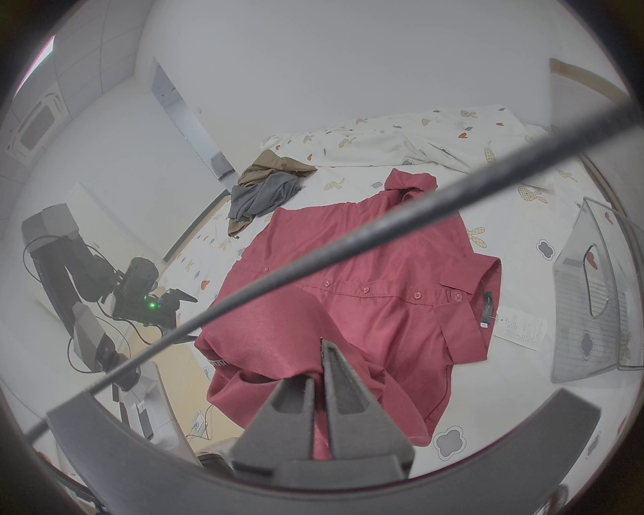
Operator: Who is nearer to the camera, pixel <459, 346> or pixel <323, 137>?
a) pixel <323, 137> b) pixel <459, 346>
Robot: b
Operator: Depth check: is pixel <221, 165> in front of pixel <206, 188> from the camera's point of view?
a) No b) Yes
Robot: a
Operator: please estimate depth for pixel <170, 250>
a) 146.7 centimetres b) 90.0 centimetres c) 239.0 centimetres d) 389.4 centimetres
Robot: c
